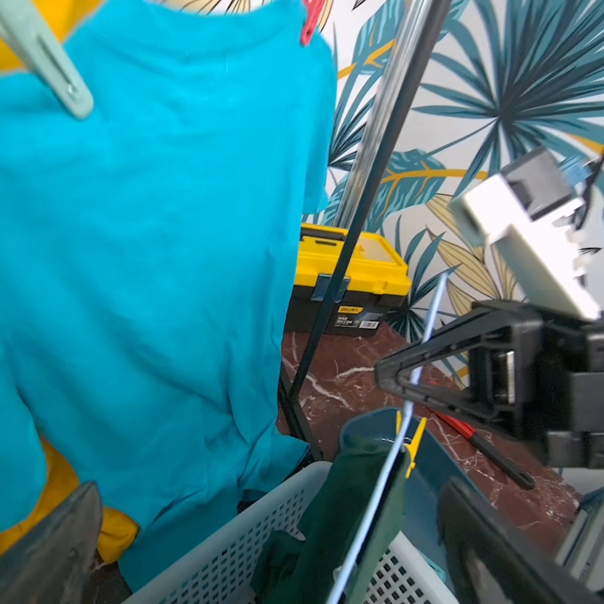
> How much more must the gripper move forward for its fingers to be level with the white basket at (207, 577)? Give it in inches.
4.4
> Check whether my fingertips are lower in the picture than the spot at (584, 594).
no
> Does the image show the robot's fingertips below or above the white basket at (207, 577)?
above
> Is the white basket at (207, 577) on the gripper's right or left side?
left
